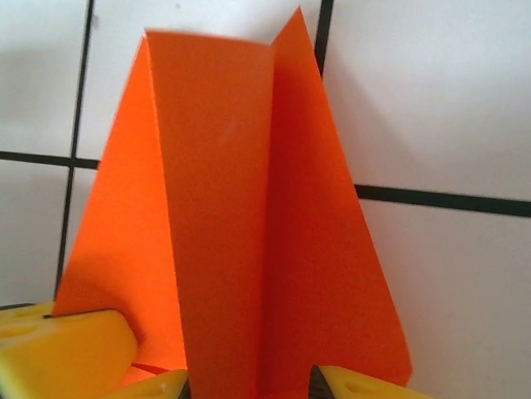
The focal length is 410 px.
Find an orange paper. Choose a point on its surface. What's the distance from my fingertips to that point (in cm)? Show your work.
Where the fingertips would meet: at (254, 388), depth ≈ 9.3 cm
Orange paper: at (288, 291), depth ≈ 11.2 cm
Ahead = object depth - fingertip depth = 11.2 - 9.3 = 1.9 cm
Right of the fingertips ≈ 1.0 cm
Down from the fingertips ≈ -2.0 cm
Straight-line distance = √(ahead² + right² + down²) = √(1.9² + 1.0² + (-2.0)²) = 2.9 cm
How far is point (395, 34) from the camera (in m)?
0.106
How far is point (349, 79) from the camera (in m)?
0.112
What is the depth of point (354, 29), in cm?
11.1
